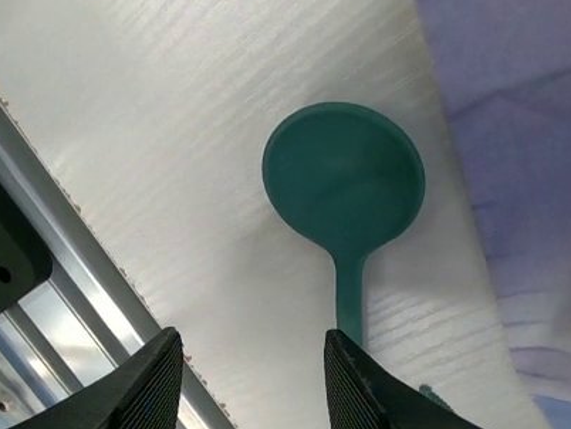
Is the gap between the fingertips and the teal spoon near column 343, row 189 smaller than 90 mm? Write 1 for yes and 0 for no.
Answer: 1
